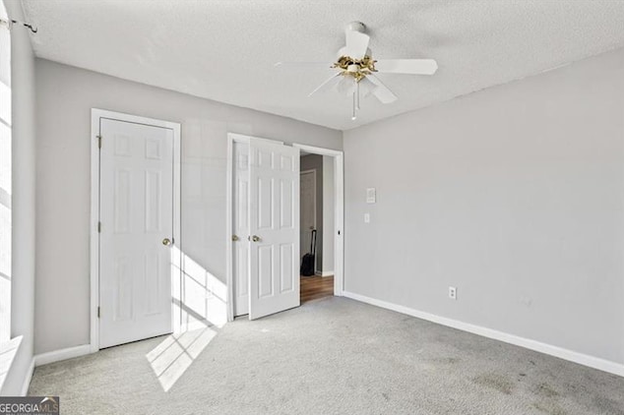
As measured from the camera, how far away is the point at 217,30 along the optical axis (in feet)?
7.52

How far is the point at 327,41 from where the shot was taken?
2.42 meters

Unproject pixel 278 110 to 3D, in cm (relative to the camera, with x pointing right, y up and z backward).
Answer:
(-40, 114, -401)

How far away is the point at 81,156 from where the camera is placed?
9.38 feet

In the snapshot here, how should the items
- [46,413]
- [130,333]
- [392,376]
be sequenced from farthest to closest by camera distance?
1. [130,333]
2. [392,376]
3. [46,413]

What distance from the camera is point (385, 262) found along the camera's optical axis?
4.30 meters

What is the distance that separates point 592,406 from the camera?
6.90ft

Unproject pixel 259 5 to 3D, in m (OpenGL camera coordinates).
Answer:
(-0.31, 1.19, -2.01)

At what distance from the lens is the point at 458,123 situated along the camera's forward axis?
11.6 feet

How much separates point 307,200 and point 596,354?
496cm

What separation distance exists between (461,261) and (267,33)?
2.80 m

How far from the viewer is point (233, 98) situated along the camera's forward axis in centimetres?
360

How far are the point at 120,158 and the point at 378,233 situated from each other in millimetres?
3010

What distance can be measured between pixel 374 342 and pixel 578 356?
1.60 meters

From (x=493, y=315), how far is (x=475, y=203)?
3.57 feet

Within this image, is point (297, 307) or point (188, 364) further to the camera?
point (297, 307)

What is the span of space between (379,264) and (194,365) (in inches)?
99.7

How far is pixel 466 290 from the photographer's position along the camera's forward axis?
3.46m

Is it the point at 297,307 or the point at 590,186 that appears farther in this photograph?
the point at 297,307

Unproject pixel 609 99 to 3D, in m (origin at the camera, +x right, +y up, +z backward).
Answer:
(2.26, 0.82, -2.57)

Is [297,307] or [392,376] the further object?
[297,307]

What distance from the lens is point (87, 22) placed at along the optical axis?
2210 millimetres

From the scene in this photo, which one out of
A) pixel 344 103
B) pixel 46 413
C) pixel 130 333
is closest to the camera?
pixel 46 413
